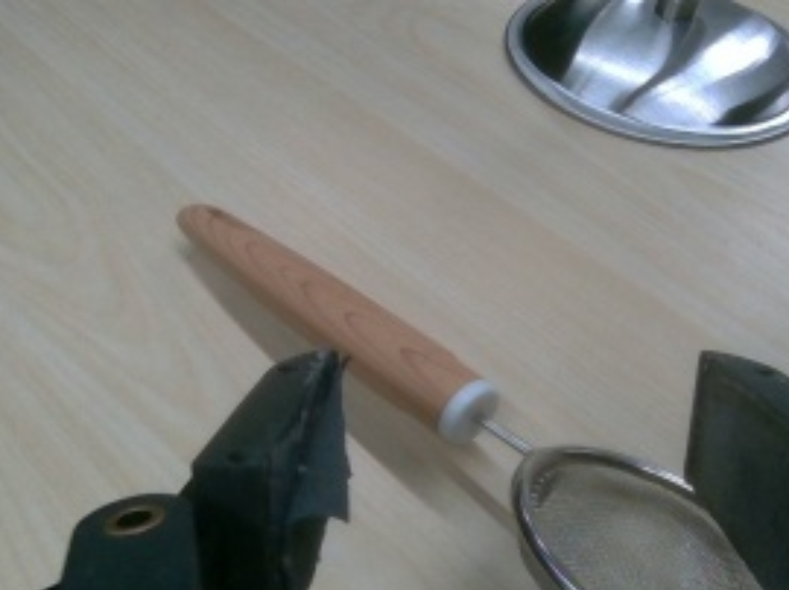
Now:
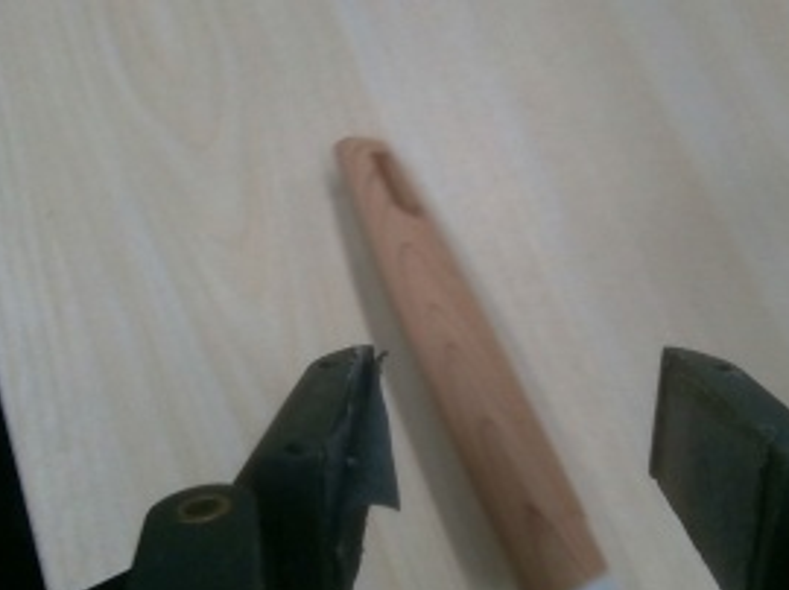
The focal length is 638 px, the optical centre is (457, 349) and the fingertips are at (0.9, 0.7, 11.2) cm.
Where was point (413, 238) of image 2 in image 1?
[253, 237]
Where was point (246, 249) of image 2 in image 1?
[126, 313]
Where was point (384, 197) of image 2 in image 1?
[224, 226]
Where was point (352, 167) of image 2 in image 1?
[194, 222]
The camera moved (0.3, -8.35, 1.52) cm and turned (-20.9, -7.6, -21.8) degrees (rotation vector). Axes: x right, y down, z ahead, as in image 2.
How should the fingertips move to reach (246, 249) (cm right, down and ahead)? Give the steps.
Match in image 1: (126, 313)
Lens distortion: small
Corrected for the turn = (126, 313) rotated by (20.9, 7.6, 21.8) degrees = (277, -40)
Parallax in y = -40 - 249 = -289 px
Pixels from centre = -40 - 349 = -389 px
Depth = (focal length × move down - pixels from centre × move ahead) / parallax = (638 × (-8.35) - (-389) × 1.52) / (-289) = (-5327.3 - (-591.28)) / (-289) = -4736.02 / (-289) = 16.4 cm
Right of the camera = (x - centre x) × depth / focal length = (246 - 457) × 16.4 / 638 = -5.4 cm
Down from the camera = (y - centre y) × depth / focal length = (249 - 349) × 16.4 / 638 = -2.6 cm
From the fingertips = (right, down, depth) - fingertips = (-5.4, -2.6, 16.4) - (0.9, 0.7, 11.2) = (-6.3, -3.3, 5.2) cm
Between the fingers? no
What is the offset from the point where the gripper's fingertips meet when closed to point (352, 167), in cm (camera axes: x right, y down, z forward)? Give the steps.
Match in image 1: (194, 222)
Lens distortion: small
Corrected for the turn = (194, 222) rotated by (20.9, 7.6, 21.8) degrees = (371, -127)
Parallax in y = -127 - 167 = -294 px
Pixels from centre = -127 - 349 = -476 px
Depth = (focal length × move down - pixels from centre × move ahead) / parallax = (638 × (-8.35) - (-476) × 1.52) / (-294) = (-5327.3 - (-723.52)) / (-294) = -4603.78 / (-294) = 15.7 cm
Right of the camera = (x - centre x) × depth / focal length = (352 - 457) × 15.7 / 638 = -2.6 cm
Down from the camera = (y - centre y) × depth / focal length = (167 - 349) × 15.7 / 638 = -4.5 cm
From the fingertips = (right, down, depth) - fingertips = (-2.6, -4.5, 15.7) - (0.9, 0.7, 11.2) = (-3.5, -5.2, 4.5) cm
Between the fingers? no
